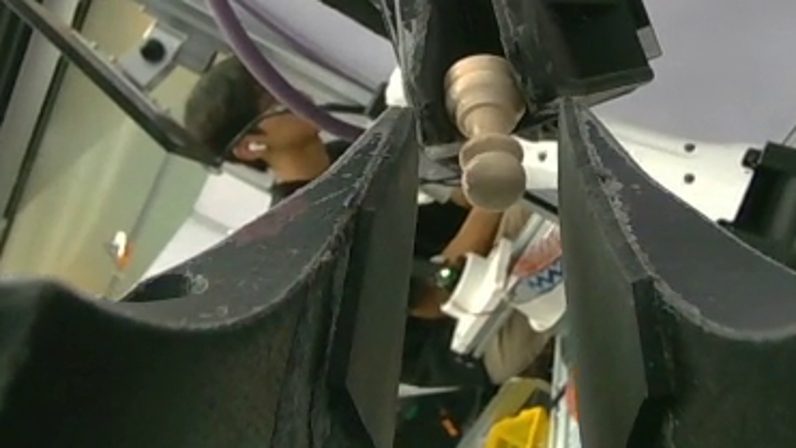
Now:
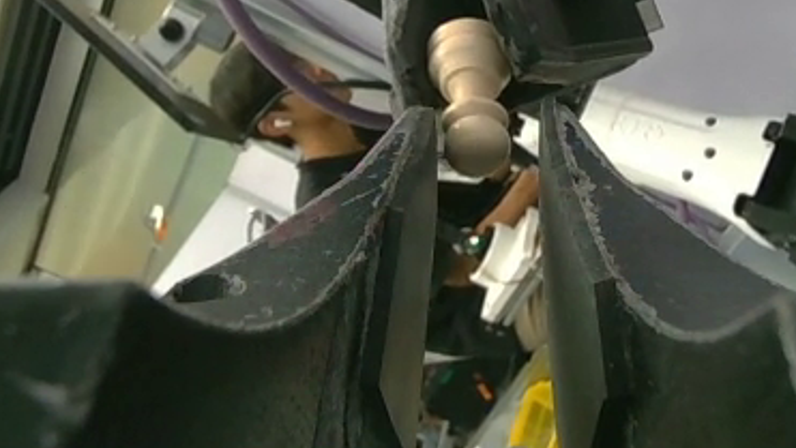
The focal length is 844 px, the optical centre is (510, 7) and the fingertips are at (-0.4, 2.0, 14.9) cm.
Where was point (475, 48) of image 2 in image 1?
[492, 84]
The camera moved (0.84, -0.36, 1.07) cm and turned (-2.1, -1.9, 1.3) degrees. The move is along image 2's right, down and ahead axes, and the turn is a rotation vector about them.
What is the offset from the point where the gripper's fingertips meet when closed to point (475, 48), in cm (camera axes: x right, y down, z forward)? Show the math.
Same point in image 1: (492, 84)
Lens distortion: small
With the camera's turn undone = (492, 84) rotated by (2.1, 1.9, -1.3) degrees = (521, 53)
Disparity in x = 521 - 475 = 46 px
Pixels from centre = 521 - 510 = 11 px
Depth = (focal length * move right - pixels from centre * move ahead) / disparity = (844 * 0.84 - 11 * 1.07) / 46 = (708.96 - 11.77) / 46 = 697.19 / 46 = 15.2 cm
Right of the camera = (x - centre x) * depth / focal length = (475 - 510) * 15.2 / 844 = -0.6 cm
Down from the camera = (y - centre y) * depth / focal length = (48 - 7) * 15.2 / 844 = 0.7 cm
Offset = (right, down, depth) - fingertips = (-0.6, 0.7, 15.2) - (-0.4, 2.0, 14.9) = (-0.2, -1.3, 0.3) cm
Is that point where the fingertips would close? maybe
